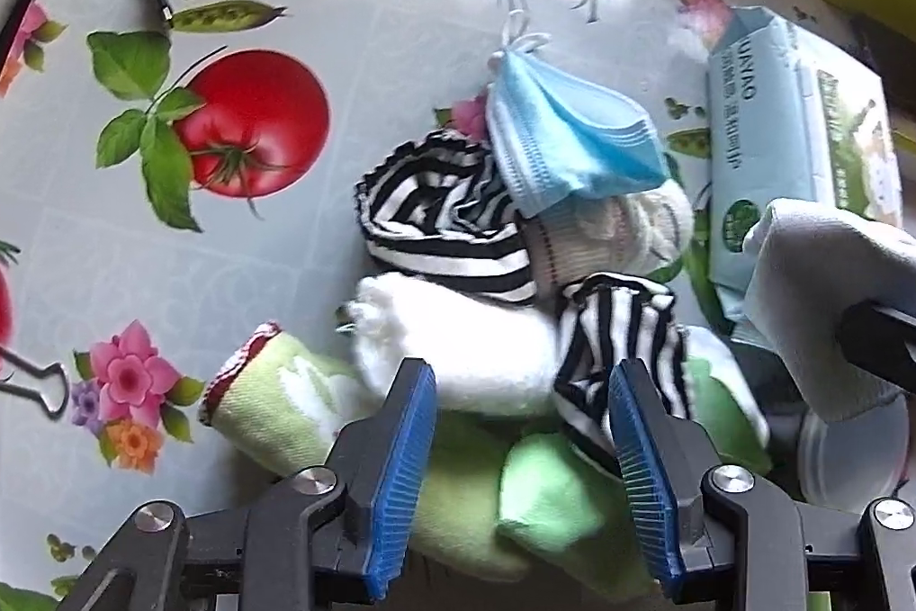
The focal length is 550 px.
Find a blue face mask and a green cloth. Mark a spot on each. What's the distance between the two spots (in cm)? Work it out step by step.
Blue face mask: at (563, 135), depth ≈ 18.6 cm
Green cloth: at (283, 399), depth ≈ 14.2 cm
Offset across the image ≈ 11.4 cm
Depth offset = 18.6 - 14.2 = 4.4 cm
Straight-line distance = sqrt(offset across the image^2 + depth offset^2) = sqrt(11.4^2 + 4.4^2) = 12.2 cm
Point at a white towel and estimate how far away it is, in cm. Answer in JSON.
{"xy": [823, 261], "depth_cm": 13.1}
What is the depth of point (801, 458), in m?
0.188
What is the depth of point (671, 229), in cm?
21.1
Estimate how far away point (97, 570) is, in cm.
5.1
